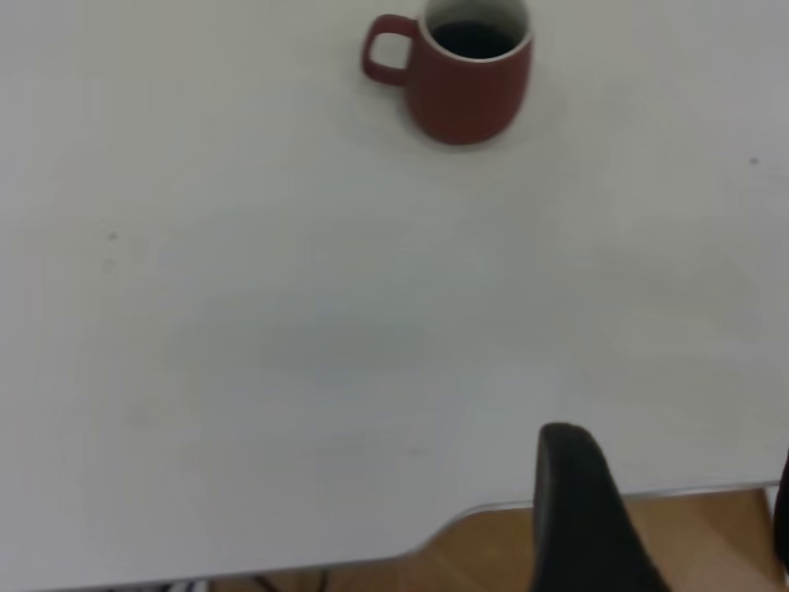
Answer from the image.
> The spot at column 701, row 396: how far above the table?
0.0 inches
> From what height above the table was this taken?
18.6 inches
